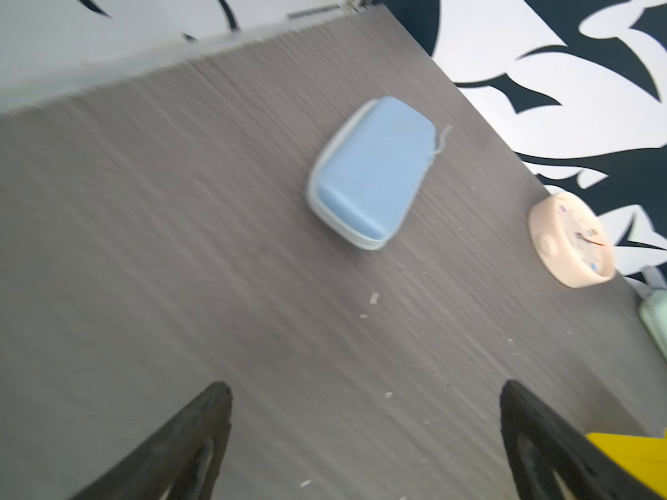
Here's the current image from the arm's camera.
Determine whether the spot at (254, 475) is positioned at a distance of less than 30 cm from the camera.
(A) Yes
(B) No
A

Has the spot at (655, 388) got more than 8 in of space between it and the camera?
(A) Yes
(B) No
A

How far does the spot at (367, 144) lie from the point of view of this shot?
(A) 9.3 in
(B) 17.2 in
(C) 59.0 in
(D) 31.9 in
A

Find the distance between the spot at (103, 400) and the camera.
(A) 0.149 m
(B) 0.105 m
A

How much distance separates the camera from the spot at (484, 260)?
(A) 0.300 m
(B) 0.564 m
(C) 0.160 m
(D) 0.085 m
A

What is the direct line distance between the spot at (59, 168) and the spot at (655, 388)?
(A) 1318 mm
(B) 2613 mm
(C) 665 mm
C

